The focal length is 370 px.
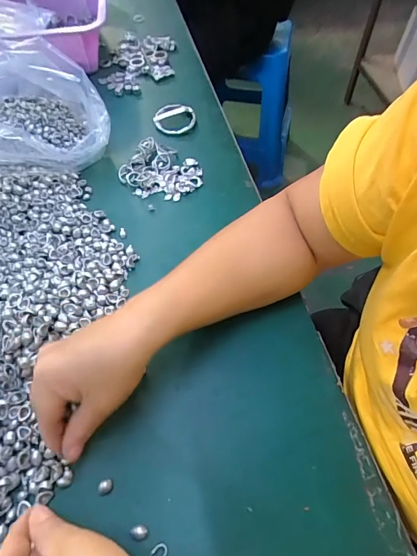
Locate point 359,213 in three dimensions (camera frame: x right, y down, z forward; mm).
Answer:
(112, -48, 276)

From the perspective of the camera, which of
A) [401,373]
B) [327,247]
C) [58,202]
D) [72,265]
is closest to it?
[401,373]

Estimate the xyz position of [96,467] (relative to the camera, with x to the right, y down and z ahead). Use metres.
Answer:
(-0.089, 0.150, 0.294)

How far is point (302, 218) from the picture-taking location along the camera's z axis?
1.059 ft

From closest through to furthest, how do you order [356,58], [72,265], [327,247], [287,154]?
[327,247] < [72,265] < [287,154] < [356,58]

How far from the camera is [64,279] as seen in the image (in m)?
0.375

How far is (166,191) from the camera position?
18.06 inches

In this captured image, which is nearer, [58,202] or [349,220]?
[349,220]

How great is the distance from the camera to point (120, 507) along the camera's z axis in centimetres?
27.8

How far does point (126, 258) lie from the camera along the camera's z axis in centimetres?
40.2

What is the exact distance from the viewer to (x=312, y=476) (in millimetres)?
289

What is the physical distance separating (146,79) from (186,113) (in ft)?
0.383

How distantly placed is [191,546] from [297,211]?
273 mm

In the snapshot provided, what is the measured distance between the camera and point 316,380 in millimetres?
329

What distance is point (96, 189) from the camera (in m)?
0.464

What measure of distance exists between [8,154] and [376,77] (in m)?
1.484

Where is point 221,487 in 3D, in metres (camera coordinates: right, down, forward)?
(0.010, 0.162, 0.286)

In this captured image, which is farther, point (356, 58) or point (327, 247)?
point (356, 58)

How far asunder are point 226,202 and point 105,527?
1.131 ft

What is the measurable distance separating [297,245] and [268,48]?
0.939 metres

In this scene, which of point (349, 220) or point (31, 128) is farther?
point (31, 128)

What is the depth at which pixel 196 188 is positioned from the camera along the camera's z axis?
46.2cm

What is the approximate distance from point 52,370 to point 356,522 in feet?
0.806
